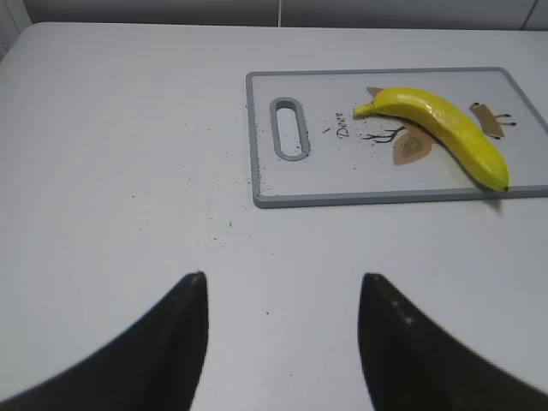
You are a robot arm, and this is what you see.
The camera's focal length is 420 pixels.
Depth check: is point (530, 20) in front of point (406, 99) from the camera's point of view?
no

depth from camera for point (404, 112)
No need to be exact.
505 mm

From this vantage point, how far off is point (183, 172)? No need to be exact.
450 mm

Point (425, 122) — depth? No need to be exact.
495 mm

